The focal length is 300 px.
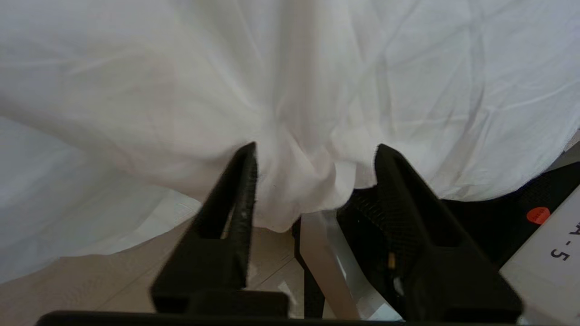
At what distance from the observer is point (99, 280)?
0.682m

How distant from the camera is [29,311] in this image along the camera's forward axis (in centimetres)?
66.5

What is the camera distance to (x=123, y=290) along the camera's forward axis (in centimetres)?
69.0

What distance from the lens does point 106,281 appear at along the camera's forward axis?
0.684 metres

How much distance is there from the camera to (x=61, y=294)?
0.672m
